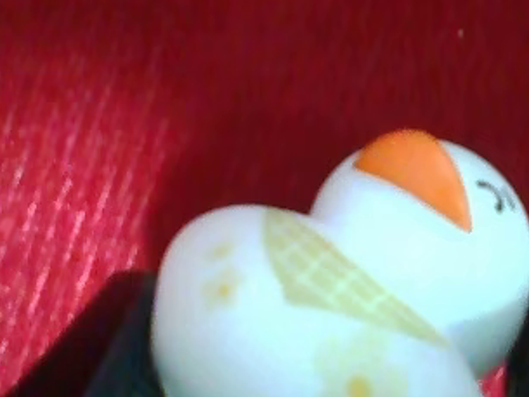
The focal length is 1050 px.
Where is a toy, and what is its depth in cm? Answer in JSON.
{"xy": [325, 342], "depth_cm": 9.1}
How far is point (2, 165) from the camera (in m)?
0.125
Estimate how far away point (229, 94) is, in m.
0.122
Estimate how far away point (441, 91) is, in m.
0.123
